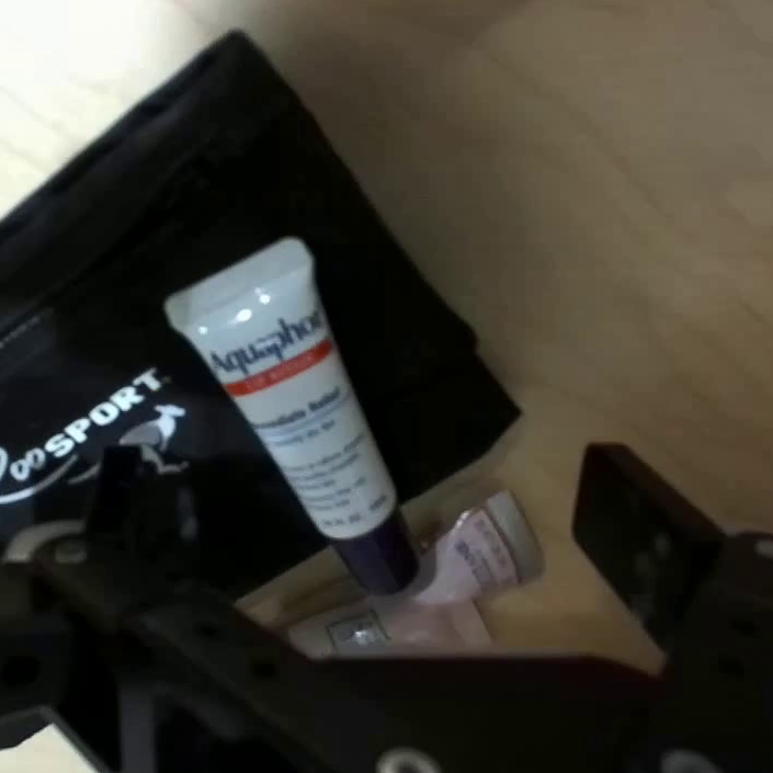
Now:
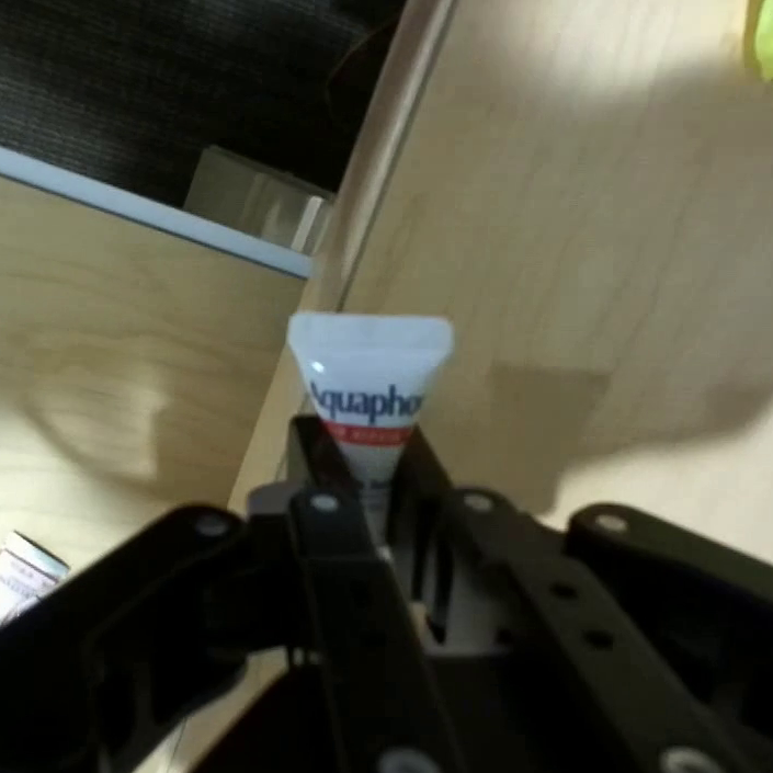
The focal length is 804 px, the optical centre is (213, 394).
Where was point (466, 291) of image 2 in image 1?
out of view
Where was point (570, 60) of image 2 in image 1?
out of view
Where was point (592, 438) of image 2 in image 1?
out of view
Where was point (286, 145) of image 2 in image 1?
hidden
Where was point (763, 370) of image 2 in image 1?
out of view
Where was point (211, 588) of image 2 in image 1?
on the gripper
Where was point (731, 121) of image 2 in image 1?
out of view
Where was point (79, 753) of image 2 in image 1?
on the gripper
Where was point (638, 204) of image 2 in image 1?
out of view
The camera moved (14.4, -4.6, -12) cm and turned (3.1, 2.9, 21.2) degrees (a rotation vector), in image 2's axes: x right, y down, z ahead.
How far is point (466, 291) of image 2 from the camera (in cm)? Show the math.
Same point in image 1: out of view, so can't triangulate
Estimated depth ≈ 23.4 cm
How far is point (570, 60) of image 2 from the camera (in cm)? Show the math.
Same point in image 1: out of view, so can't triangulate
Estimated depth ≈ 21.6 cm
